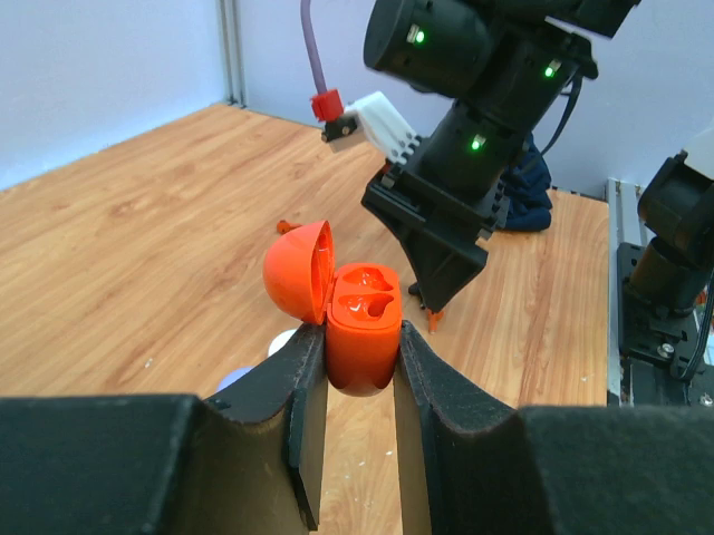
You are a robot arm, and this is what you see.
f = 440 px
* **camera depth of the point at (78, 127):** 631 millimetres
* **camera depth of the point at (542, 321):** 429 millimetres
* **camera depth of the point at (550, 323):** 427 millimetres
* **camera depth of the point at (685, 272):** 407 millimetres
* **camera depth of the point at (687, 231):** 371 millimetres
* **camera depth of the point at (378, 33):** 249 millimetres
